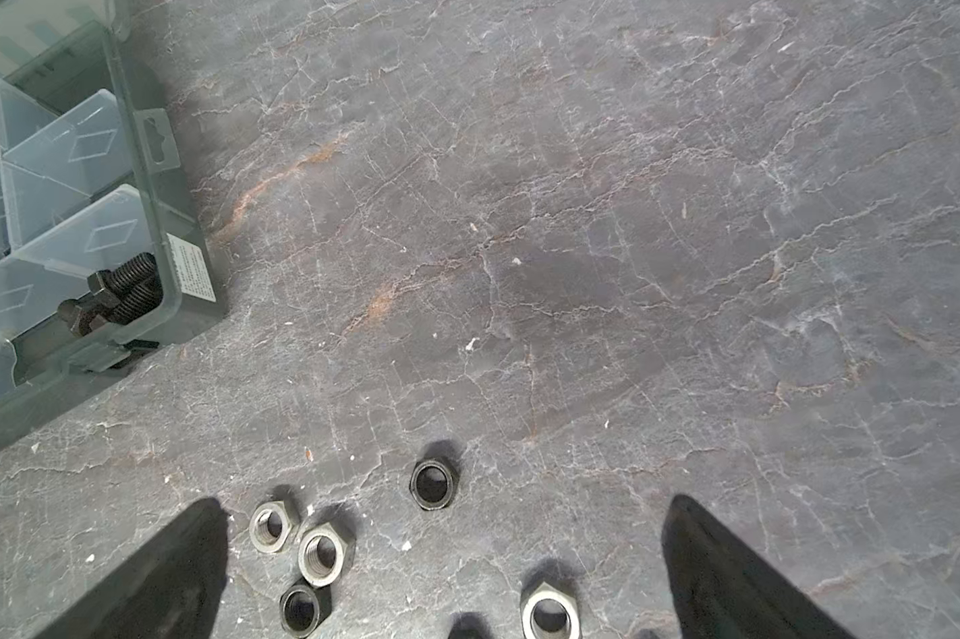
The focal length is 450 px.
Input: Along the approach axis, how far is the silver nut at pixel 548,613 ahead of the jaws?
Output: Around 5.1 cm to go.
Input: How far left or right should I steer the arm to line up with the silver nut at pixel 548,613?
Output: Best guess: 4.6 cm to the right.
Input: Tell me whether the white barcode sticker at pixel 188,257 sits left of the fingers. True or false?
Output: true
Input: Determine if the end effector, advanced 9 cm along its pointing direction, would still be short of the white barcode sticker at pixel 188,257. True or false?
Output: true
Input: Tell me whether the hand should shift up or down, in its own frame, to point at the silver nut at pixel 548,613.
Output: Move the gripper down.
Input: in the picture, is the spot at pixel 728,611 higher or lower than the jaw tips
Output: The spot at pixel 728,611 is lower in the picture.
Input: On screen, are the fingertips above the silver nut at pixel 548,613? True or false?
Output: True.
